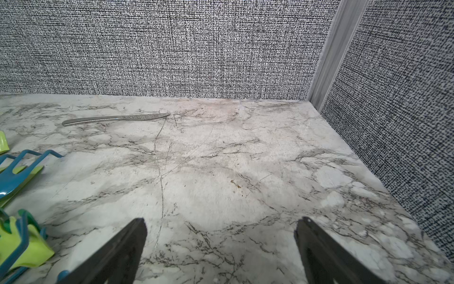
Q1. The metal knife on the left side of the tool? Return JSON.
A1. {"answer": true}

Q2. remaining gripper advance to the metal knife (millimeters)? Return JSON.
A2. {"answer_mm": 292}

